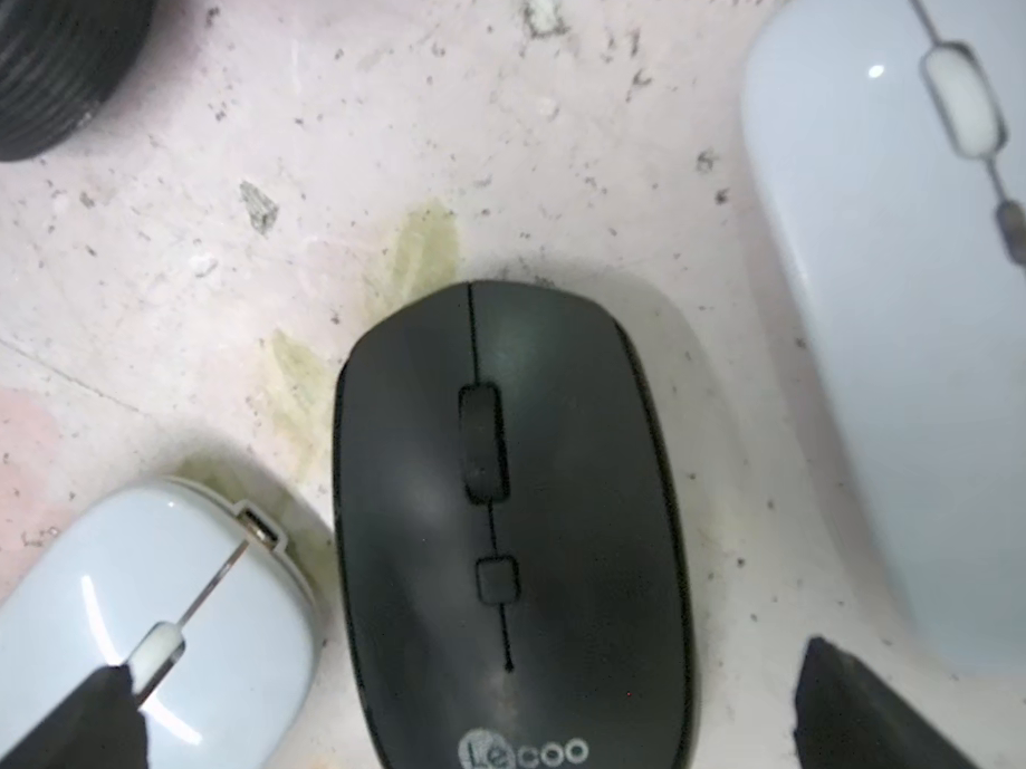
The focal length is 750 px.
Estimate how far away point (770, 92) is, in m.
0.113
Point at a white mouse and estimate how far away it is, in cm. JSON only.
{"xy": [1007, 240], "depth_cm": 10.2}
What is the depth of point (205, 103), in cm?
14.3
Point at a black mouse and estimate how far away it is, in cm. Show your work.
Position in the image: (516, 588)
Endpoints: (344, 593), (683, 554)
Size in pixels = √((683 - 344)² + (593 - 554)²) = 341 px
Actual size ≈ 5.7 cm
Distance from the camera = focal length × actual size / size in pixels = 750 × 5.7 / 341 = 12.5 cm
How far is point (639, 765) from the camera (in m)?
0.119
